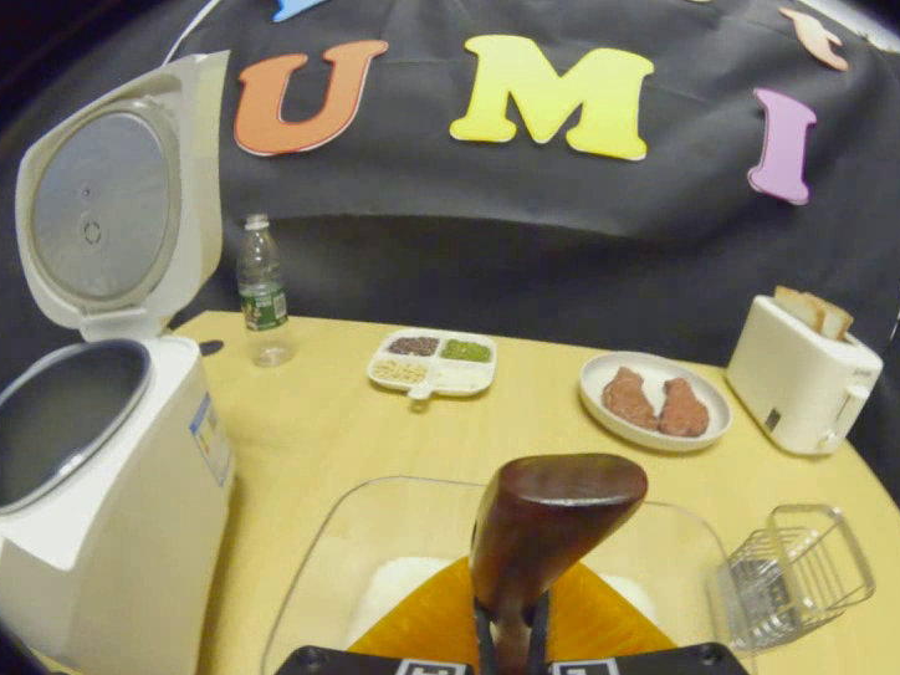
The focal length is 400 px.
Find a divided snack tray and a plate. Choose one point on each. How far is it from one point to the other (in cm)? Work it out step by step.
Divided snack tray: at (407, 367), depth ≈ 51.1 cm
Plate: at (655, 371), depth ≈ 56.2 cm
Offset in the image plane ≈ 35.4 cm
Depth offset = 56.2 − 51.1 = 5.1 cm
Straight-line distance = √(offset in the image plane² + depth offset²) = √(35.4² + 5.1²) = 35.8 cm
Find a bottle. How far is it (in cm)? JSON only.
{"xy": [264, 298], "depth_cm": 43.3}
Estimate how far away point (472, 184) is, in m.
0.616
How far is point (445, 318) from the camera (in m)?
0.750
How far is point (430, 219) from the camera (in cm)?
64.6
